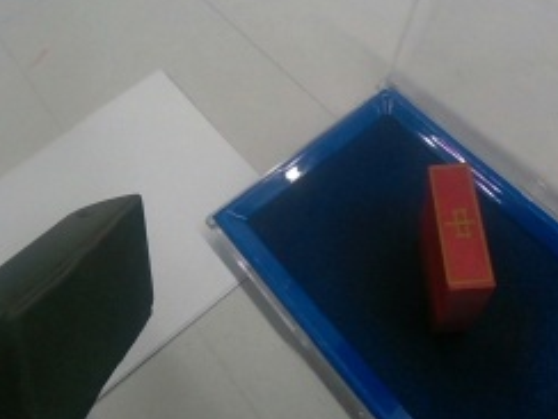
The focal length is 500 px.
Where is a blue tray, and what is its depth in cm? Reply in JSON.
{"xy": [547, 385], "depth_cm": 13.5}
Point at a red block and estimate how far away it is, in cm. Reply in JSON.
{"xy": [458, 273], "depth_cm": 10.8}
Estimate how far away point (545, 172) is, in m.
0.183
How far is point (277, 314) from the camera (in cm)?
16.8
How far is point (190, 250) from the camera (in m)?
0.182
